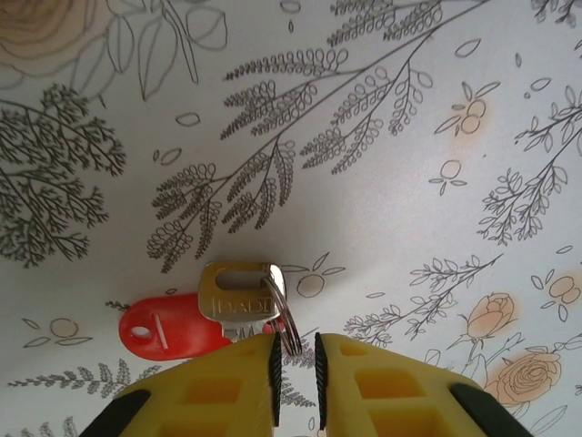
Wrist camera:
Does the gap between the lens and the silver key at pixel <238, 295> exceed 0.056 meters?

yes

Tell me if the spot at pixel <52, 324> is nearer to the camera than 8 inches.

yes

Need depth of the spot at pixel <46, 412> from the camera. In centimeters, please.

Around 11.4 centimeters.

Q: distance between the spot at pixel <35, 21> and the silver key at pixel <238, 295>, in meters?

About 0.079 meters.

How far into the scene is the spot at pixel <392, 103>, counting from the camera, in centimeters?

It's roughly 9.0 centimeters from the lens.

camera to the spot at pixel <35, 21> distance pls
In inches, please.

It's roughly 2.9 inches from the lens.

